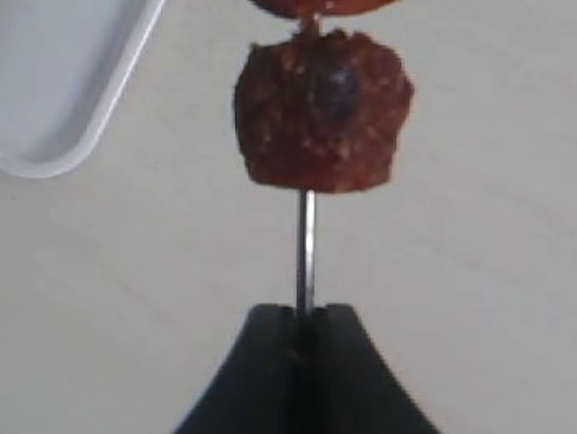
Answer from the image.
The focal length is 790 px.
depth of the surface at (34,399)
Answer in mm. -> roughly 354 mm
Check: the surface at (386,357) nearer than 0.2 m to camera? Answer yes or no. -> no
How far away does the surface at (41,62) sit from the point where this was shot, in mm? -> roughly 341 mm
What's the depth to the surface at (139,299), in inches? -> roughly 13.4 in
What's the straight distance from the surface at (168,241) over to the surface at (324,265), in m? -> roughly 0.067 m
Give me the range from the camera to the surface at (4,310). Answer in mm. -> roughly 355 mm
